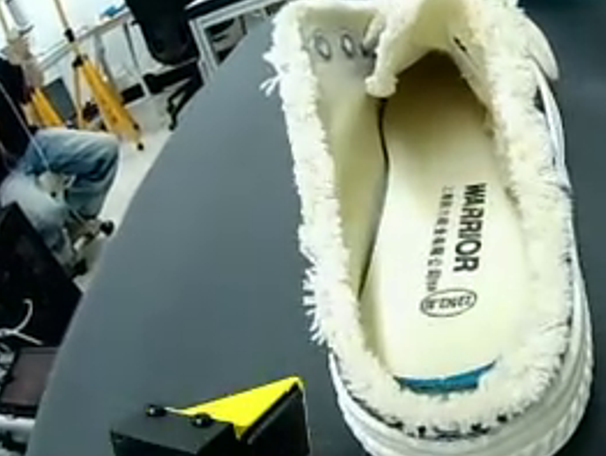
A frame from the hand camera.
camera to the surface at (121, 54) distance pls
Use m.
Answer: Its depth is about 3.445 m.
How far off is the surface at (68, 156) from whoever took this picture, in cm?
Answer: Somewhere near 183.5 cm.
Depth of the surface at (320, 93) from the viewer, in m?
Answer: About 0.148 m from the camera.
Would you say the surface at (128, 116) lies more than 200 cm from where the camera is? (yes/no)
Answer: Yes
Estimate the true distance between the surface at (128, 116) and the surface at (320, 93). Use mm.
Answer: Somewhere around 3116 mm.
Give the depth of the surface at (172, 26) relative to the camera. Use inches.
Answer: Roughly 104.7 in.
